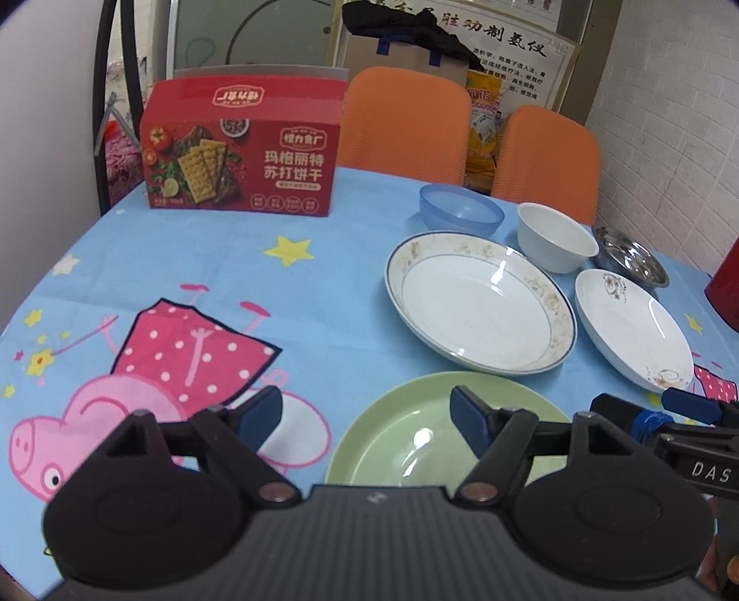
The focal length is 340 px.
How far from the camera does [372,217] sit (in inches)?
15.57

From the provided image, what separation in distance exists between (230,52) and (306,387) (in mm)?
1538

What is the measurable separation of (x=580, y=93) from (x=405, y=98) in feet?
2.976

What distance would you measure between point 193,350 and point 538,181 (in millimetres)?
998

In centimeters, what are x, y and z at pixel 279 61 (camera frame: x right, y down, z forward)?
(-42.0, -101.9, 111.2)

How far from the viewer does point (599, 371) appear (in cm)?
27.5

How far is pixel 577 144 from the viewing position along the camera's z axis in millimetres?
852

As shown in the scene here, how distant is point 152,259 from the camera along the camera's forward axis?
27.9cm

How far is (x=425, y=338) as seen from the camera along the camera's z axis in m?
0.237

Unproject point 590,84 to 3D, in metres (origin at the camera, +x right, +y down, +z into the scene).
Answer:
(0.894, -0.950, 1.024)

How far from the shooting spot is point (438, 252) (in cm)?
33.6

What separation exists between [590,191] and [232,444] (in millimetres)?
1162

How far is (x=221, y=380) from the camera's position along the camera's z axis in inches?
8.18

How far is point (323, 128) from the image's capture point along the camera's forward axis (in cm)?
30.8

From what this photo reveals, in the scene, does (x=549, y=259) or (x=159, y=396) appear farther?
(x=549, y=259)

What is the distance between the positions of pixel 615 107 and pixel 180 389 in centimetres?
152.5

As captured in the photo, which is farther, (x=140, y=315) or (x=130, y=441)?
(x=140, y=315)

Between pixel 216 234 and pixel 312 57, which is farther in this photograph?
pixel 312 57

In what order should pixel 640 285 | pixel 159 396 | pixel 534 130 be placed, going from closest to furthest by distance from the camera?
pixel 159 396, pixel 640 285, pixel 534 130

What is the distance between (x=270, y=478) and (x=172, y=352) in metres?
0.192

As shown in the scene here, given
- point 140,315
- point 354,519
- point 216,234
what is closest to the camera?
point 354,519

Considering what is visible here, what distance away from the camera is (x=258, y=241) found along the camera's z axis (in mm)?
327

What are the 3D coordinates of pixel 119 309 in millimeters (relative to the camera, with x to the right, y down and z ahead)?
(-219, 1, 228)
